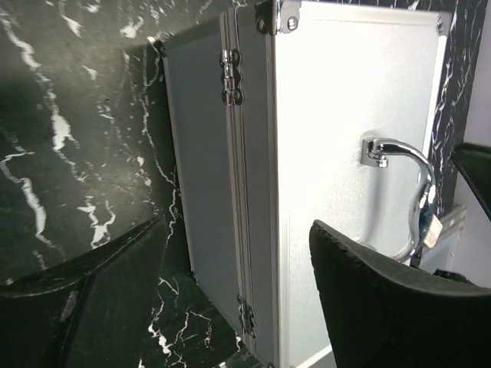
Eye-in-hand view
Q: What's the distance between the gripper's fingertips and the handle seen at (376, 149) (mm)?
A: 108mm in a straight line.
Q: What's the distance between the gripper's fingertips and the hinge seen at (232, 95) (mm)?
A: 75mm in a straight line.
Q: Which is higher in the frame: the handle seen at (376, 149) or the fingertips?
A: In the frame, the handle seen at (376, 149) appears higher than the fingertips.
